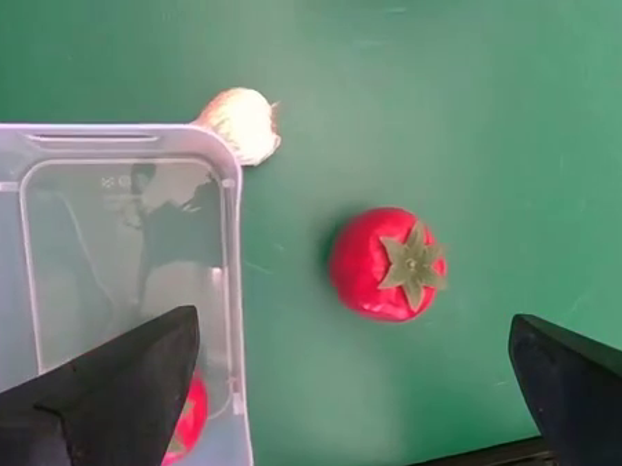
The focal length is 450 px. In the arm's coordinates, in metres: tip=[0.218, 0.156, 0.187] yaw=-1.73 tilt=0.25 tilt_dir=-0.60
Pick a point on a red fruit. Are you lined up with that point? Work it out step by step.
Red fruit: at (388, 268)
Spot straight below the gripper: (302, 240)
Gap right in the picture ≈ 0.042 m
Gap up in the picture ≈ -0.008 m
Picture right, in the arm's axes = (cos(yaw), sin(yaw)) = (cos(-1.73), sin(-1.73)) = (-0.159, -0.987)
Picture up, in the arm's axes = (-sin(yaw), cos(yaw)) = (0.987, -0.159)
Move = gap right × picture right + gap up × picture up = 0.042 × (-0.159, -0.987) + (-0.008) × (0.987, -0.159) = (-0.015, -0.040) m
New position = tip + move = (0.218, 0.156) + (-0.015, -0.040) = (0.203, 0.116) m
Distance to move = √((-0.015)² + (-0.040)²) = 0.043 m
Lined up (within 0.02 m)? 0.043 ≥ 0.02, so no
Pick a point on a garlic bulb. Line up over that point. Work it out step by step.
Garlic bulb: at (237, 116)
Spot straight below the gripper: (302, 240)
Gap right in the picture ≈ -0.039 m
Gap up in the picture ≈ 0.074 m
Picture right, in the arm's axes = (cos(yaw), sin(yaw)) = (cos(-1.73), sin(-1.73)) = (-0.159, -0.987)
Picture up, in the arm's axes = (-sin(yaw), cos(yaw)) = (0.987, -0.159)
Move = gap right × picture right + gap up × picture up = -0.039 × (-0.159, -0.987) + 0.074 × (0.987, -0.159) = (0.079, 0.027) m
New position = tip + move = (0.218, 0.156) + (0.079, 0.027) = (0.297, 0.183) m
Distance to move = √(0.079² + 0.027²) = 0.083 m
Already lined up (within 0.02 m)? 0.083 ≥ 0.02, so no
